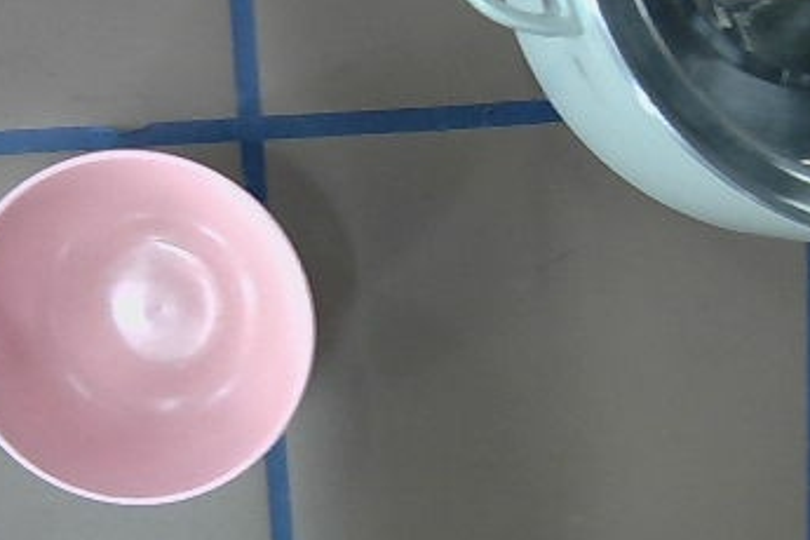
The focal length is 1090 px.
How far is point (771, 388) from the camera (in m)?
0.47
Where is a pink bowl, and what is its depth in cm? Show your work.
Pixel: (132, 301)
Endpoints: (132, 151), (132, 503)
Span in the image = 503 - 151 = 352 px
True span ≈ 13.2 cm
Depth = focal length × true span / span in the image = 1090 × 13.2 / 352 = 40.9 cm
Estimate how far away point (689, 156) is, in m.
0.33
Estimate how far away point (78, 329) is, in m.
0.45
